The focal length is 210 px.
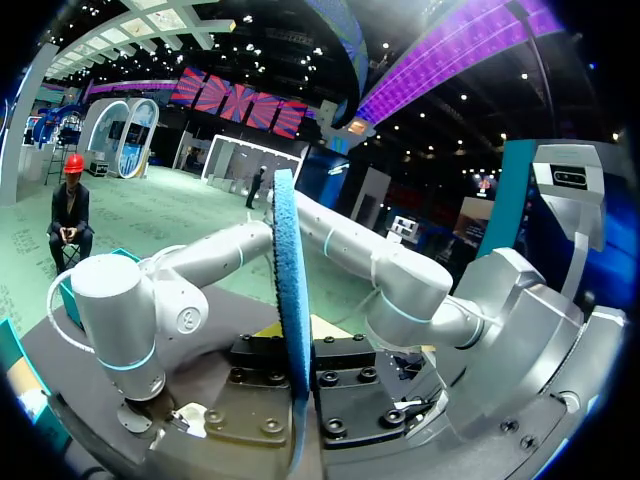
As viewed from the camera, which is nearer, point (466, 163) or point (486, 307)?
point (486, 307)

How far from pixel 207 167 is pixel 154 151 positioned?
2298mm

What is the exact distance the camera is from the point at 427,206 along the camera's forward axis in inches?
233.34

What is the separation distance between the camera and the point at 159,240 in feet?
8.545

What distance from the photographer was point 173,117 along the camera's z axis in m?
5.377

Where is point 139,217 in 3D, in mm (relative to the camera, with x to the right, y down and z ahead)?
(-3176, -398, 2920)

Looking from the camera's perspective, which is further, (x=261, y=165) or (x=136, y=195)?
(x=261, y=165)

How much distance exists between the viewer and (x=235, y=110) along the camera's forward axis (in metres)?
5.932

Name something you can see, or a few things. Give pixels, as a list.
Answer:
- insole (292,331)

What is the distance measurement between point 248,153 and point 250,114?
1.408 m

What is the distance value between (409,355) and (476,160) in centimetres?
599.5

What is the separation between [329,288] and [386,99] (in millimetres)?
4777

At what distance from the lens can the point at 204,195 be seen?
572.8 cm

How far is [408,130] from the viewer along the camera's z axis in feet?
18.417

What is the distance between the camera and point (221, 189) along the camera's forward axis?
6.842 m

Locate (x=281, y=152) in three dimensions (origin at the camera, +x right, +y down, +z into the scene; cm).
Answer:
(-102.7, -287.5, 657.8)

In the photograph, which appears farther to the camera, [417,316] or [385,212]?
[385,212]

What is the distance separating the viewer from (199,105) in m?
5.532
